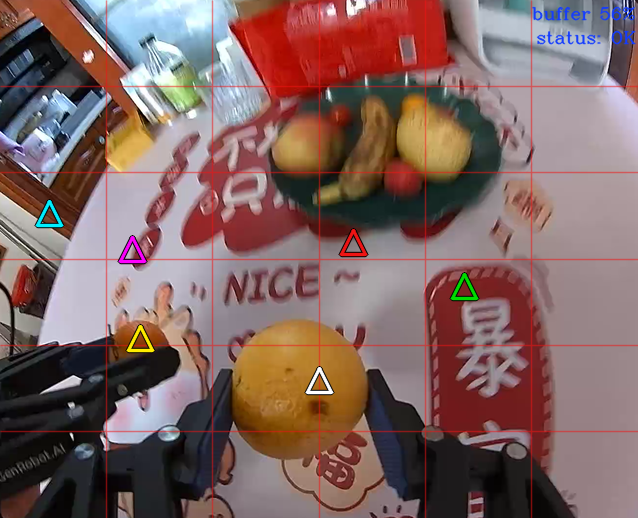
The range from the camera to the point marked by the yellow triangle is fourteen centimetres.
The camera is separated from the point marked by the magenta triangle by thirty-six centimetres.
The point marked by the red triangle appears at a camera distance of twenty-six centimetres.
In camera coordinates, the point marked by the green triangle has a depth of twenty-one centimetres.
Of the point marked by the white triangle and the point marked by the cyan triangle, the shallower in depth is the point marked by the white triangle.
